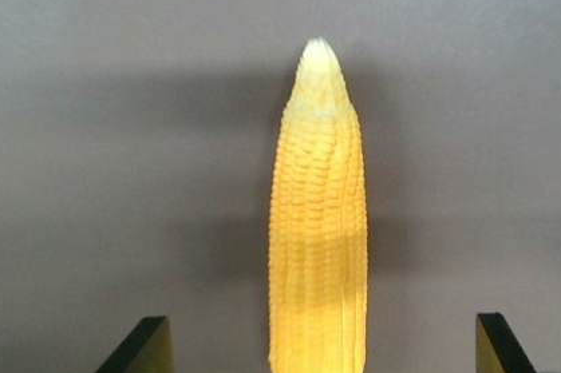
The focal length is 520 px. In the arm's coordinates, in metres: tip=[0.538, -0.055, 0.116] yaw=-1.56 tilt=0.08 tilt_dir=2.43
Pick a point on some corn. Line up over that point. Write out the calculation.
Corn: at (320, 239)
Going straight down, the gripper lands at: (343, 232)
Gap right in the image ≈ -0.010 m
Gap up in the image ≈ -0.003 m
Image right, in the arm's axes = (cos(yaw), sin(yaw)) = (cos(-1.56), sin(-1.56)) = (0.011, -1.000)
Image up, in the arm's axes = (-sin(yaw), cos(yaw)) = (1.000, 0.011)
Move = gap right × image right + gap up × image up = -0.010 × (0.011, -1.000) + (-0.003) × (1.000, 0.011) = (-0.003, 0.010) m
Goal = tip + move = (0.538, -0.055) + (-0.003, 0.010) = (0.535, -0.045) m
Length of the move = √((-0.003)² + 0.010²) = 0.010 m
Lined up to begin with (within 0.02 m)? 0.010 < 0.02, so yes
